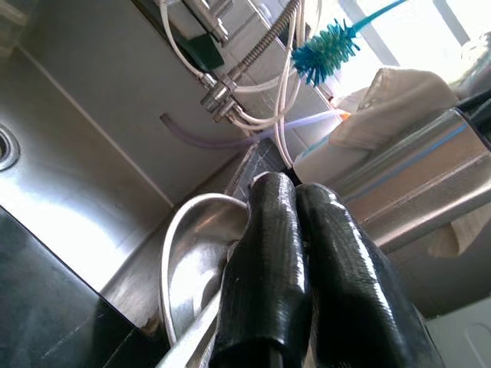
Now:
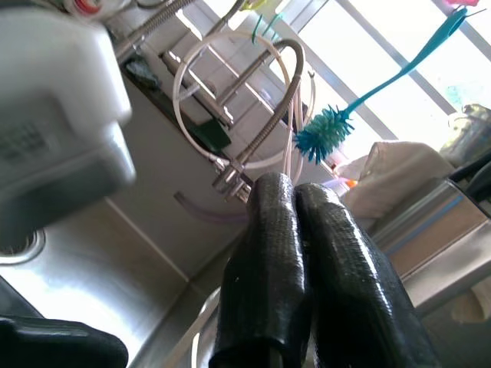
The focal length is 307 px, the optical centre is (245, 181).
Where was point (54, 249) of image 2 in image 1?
[30, 163]
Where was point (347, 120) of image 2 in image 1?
[353, 39]
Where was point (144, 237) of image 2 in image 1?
[128, 159]
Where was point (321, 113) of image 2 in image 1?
[325, 28]
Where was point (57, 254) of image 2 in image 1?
[34, 168]
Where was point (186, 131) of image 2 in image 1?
[176, 45]
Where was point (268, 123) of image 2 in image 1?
[265, 37]
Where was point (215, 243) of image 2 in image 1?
[202, 169]
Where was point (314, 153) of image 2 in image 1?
[313, 74]
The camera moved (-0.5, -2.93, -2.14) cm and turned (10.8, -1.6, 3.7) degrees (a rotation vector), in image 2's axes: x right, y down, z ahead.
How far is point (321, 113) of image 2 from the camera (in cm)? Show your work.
Same point in image 1: (325, 28)
Lens distortion: small
Without the rotation = (325, 28) rotated by (-10.8, 1.6, -3.7) degrees = (320, 89)
Shift in y = 89 - 113 = -24 px
Pixels from centre = 89 - 181 = -92 px
Depth = (focal length · move down - pixels from centre · move ahead) / shift = (307 · (-2.93) - (-92) · (-2.14)) / (-24) = (-899.51 - 196.88) / (-24) = -1096.39 / (-24) = 45.7 cm
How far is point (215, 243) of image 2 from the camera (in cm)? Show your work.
Same point in image 1: (202, 169)
Lens distortion: small
Without the rotation = (202, 169) rotated by (-10.8, 1.6, -3.7) degrees = (211, 230)
Shift in y = 230 - 243 = -13 px
Pixels from centre = 230 - 181 = 49 px
Depth = (focal length · move down - pixels from centre · move ahead) / shift = (307 · (-2.93) - 49 · (-2.14)) / (-13) = (-899.51 - (-104.86)) / (-13) = -794.65 / (-13) = 61.1 cm
